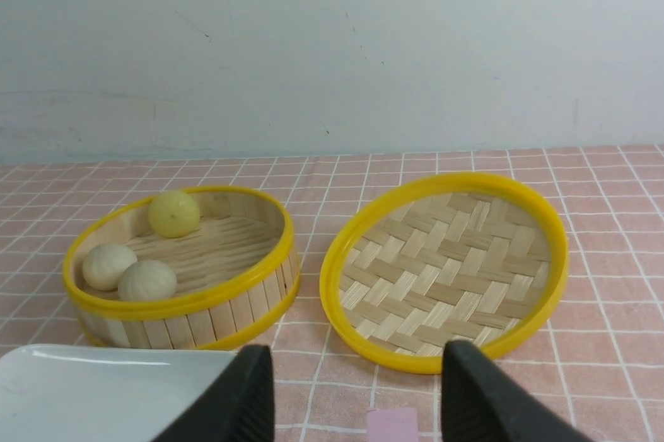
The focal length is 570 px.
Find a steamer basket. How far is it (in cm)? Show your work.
Pixel: (234, 262)
Opposite edges: (63, 268), (298, 268)
Size in pixels = 298 - 63 = 235 px
Real size ≈ 22.3 cm
Depth = focal length · real size / size in pixels = 570 · 22.3 / 235 = 54.1 cm
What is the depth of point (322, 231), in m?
0.672
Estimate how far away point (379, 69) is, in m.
0.781
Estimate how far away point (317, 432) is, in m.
0.425
